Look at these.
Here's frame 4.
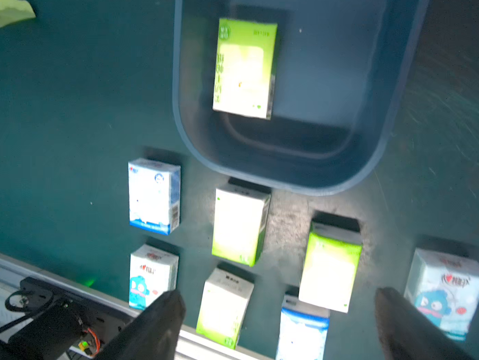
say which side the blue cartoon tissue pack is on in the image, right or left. Right.
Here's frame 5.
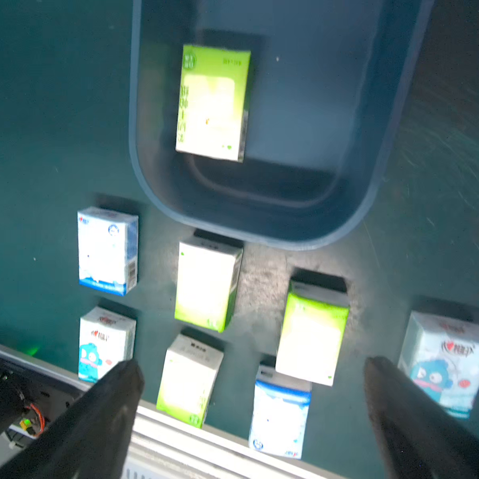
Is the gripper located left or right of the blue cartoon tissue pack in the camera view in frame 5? Left.
